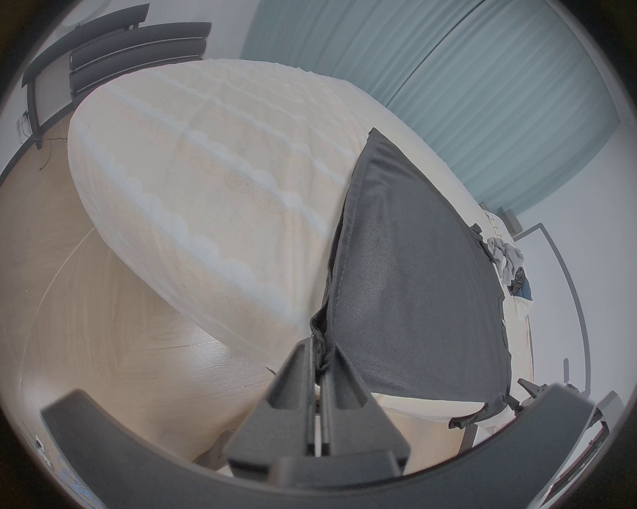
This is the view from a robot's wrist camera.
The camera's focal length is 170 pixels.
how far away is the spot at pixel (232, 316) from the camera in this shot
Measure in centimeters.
11.1
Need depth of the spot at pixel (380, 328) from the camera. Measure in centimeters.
13.2
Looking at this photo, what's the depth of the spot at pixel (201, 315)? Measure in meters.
0.117
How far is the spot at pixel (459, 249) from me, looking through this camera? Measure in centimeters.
27.9
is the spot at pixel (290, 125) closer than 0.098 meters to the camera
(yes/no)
no
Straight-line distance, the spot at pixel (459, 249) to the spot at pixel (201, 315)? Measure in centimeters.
40.6
